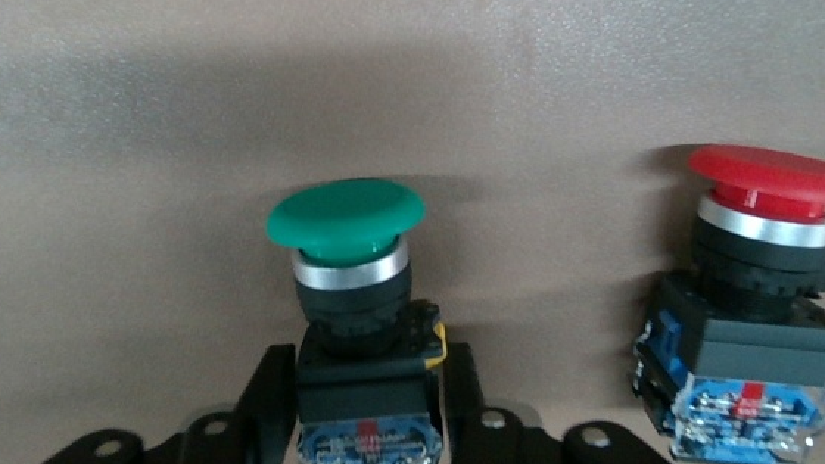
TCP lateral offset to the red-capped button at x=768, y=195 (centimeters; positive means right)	+9.5
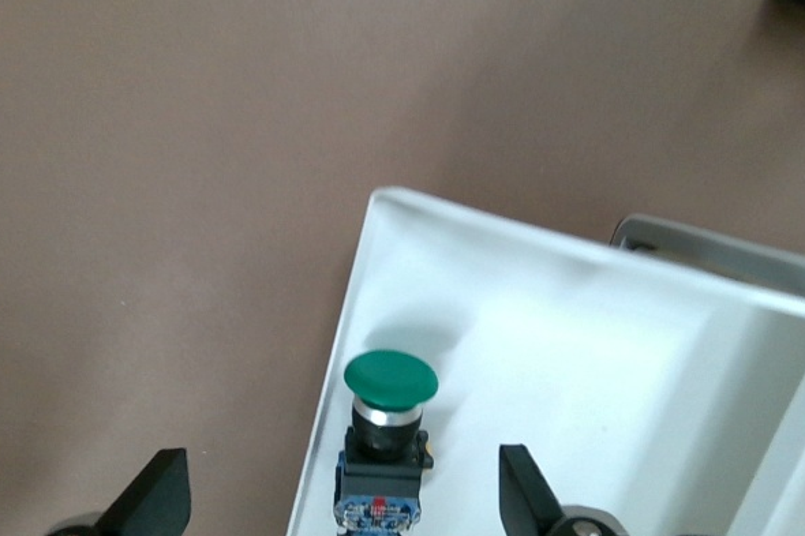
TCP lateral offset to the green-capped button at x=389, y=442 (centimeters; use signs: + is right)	+1.5
